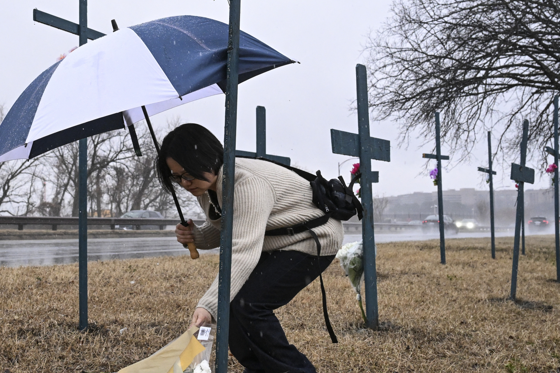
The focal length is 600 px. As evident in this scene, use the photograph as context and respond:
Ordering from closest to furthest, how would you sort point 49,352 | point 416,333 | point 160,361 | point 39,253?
point 160,361 → point 49,352 → point 416,333 → point 39,253

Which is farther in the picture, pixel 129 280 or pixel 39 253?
pixel 39 253

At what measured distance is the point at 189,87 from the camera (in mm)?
2410

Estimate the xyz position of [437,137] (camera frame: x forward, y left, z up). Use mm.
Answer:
(11640, -3034, 958)

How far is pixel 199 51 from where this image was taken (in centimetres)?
258

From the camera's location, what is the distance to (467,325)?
18.1 ft

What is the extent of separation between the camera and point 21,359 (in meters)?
3.73

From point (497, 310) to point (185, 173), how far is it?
4.61 m

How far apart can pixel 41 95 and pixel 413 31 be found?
11898mm

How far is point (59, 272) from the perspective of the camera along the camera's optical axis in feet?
25.3

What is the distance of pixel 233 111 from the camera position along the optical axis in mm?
2511

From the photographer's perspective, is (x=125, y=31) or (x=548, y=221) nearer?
(x=125, y=31)

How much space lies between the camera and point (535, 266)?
11088 mm

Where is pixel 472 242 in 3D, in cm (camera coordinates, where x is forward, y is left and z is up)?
(1923, -607, -174)

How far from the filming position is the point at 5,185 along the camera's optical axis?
110 ft

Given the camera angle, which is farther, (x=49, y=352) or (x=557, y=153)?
(x=557, y=153)

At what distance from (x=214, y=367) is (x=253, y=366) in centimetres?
27

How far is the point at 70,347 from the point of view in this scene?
13.4ft

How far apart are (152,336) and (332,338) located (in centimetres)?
172

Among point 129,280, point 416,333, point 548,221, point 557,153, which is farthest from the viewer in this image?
point 548,221

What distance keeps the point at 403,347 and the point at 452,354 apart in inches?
13.7

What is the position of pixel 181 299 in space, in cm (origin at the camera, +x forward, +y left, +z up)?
(612, 99, -113)

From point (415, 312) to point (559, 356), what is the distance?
5.00 feet
